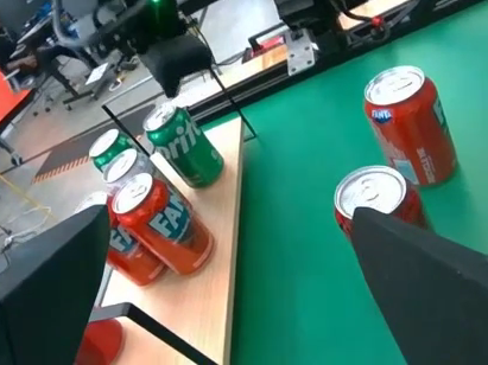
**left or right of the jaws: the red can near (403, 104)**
right

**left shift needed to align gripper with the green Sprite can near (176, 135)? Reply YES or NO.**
YES

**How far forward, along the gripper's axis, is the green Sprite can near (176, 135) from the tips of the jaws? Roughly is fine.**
Looks like 390 millimetres.

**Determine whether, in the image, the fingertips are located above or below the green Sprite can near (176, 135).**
The fingertips appear below the green Sprite can near (176, 135) in the image.

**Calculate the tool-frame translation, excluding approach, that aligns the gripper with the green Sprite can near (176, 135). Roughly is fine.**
Move 39 millimetres to the left and 94 millimetres down.

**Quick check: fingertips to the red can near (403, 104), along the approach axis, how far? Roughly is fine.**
About 247 millimetres along the axis.

